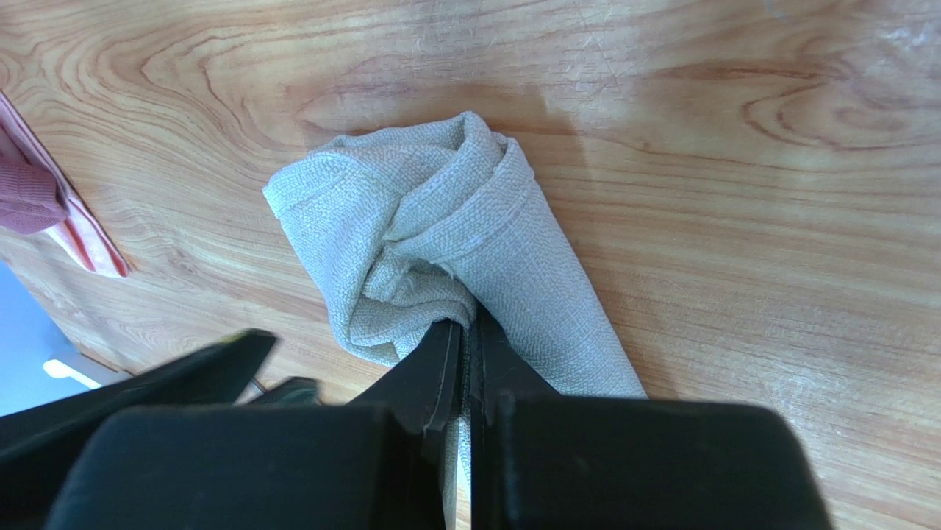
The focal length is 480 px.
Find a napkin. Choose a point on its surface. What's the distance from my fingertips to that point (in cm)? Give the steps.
Where the fingertips would meet: at (462, 318), depth ≈ 14.9 cm
Napkin: at (442, 221), depth ≈ 11.2 cm
Forward = object depth - fingertip depth = 11.2 - 14.9 = -3.7 cm
Right of the fingertips ≈ -0.5 cm
Down from the fingertips ≈ -2.7 cm
Distance = √(forward² + right² + down²) = √((-3.7)² + (-0.5)² + (-2.7)²) = 4.6 cm
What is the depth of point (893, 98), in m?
0.079
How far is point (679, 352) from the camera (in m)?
0.130
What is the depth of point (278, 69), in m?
0.146
